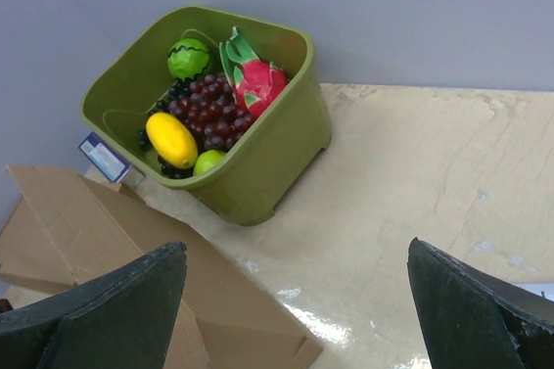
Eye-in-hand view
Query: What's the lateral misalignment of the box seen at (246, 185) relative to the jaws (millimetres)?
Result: Left: 66 mm
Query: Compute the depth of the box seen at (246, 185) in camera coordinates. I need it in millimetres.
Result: 493 mm
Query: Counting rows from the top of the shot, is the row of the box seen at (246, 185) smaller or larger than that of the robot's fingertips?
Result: Smaller
